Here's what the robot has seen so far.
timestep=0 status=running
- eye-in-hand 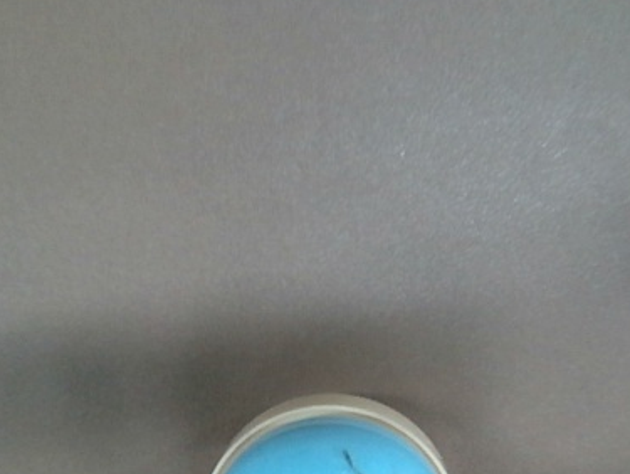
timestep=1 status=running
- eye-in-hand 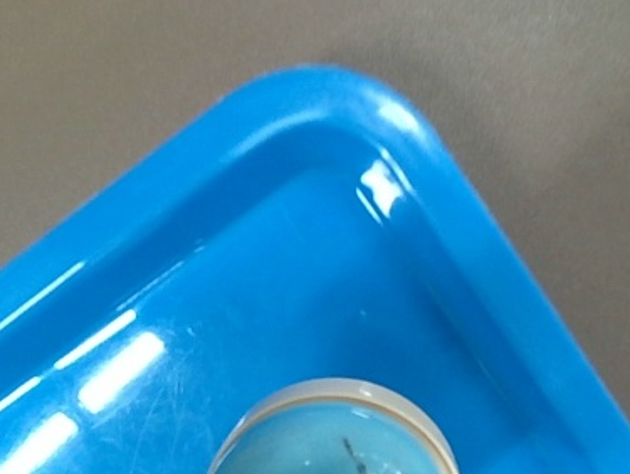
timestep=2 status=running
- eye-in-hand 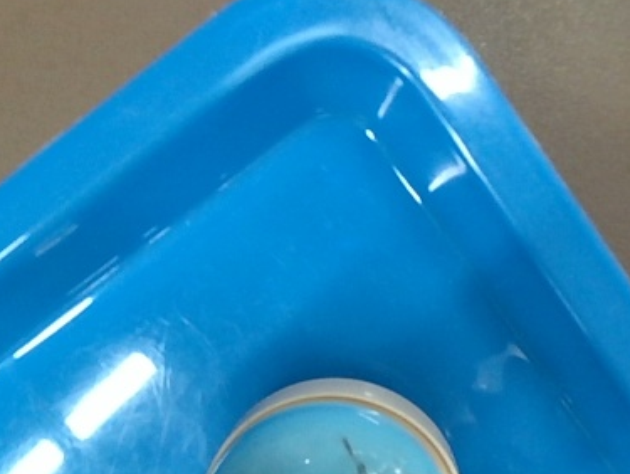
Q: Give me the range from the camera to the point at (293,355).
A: 17.0 centimetres
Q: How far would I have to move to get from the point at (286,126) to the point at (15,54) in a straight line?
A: 7.3 centimetres
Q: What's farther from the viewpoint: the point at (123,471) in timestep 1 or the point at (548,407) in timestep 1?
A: The point at (123,471) in timestep 1
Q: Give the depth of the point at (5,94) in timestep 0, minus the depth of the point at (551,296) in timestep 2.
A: 3.1 centimetres
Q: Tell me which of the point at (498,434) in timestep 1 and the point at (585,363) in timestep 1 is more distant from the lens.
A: The point at (498,434) in timestep 1
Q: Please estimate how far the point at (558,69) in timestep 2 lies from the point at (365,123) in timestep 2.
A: 5.1 centimetres
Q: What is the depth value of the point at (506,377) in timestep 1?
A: 18.5 centimetres
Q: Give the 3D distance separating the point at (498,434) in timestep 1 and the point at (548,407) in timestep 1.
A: 3.0 centimetres
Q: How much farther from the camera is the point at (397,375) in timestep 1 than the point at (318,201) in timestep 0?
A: 3.4 centimetres
